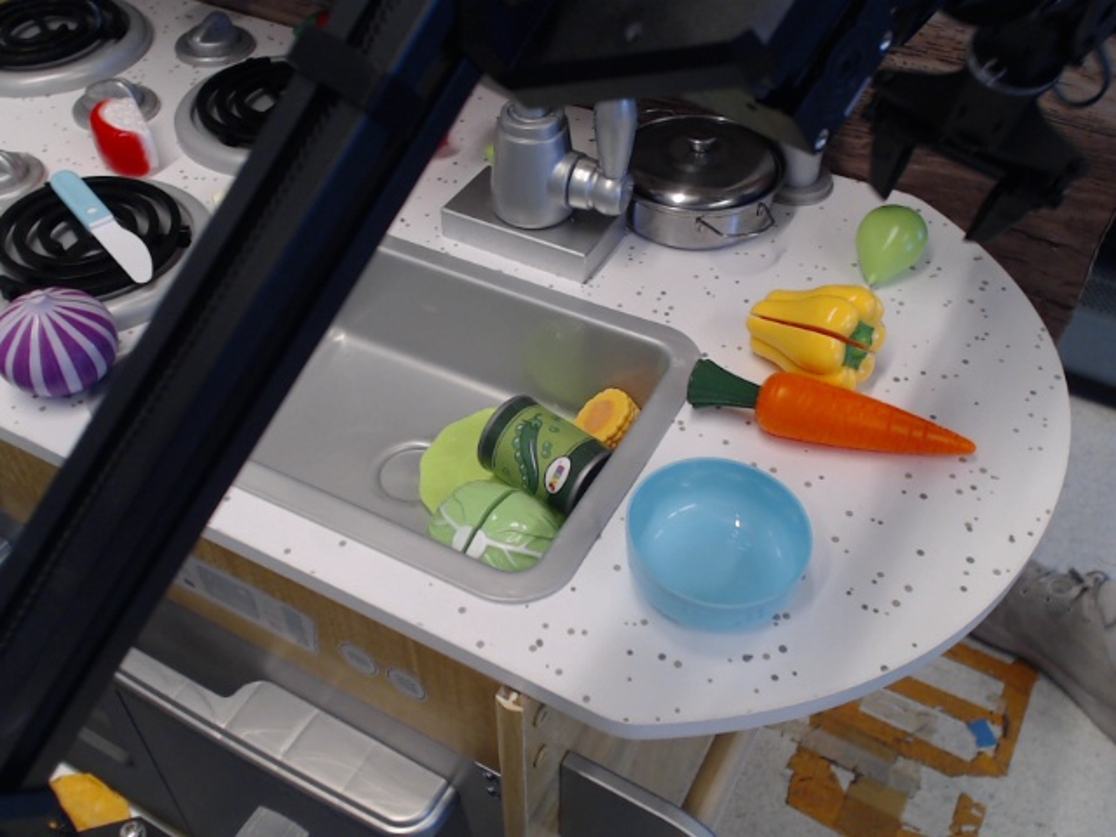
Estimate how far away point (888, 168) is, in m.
0.52
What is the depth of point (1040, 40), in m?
0.42
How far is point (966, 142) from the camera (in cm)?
48.1
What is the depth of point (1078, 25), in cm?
41.5
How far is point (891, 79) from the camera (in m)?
0.49
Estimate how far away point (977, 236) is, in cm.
53.3
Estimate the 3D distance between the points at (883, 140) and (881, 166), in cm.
1.9
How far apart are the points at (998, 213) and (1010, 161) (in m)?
0.03
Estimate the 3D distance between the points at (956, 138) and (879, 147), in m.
0.04
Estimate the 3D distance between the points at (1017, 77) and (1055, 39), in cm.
2.7
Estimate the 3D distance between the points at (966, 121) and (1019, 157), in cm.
3.0
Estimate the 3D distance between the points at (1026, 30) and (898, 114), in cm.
8.6
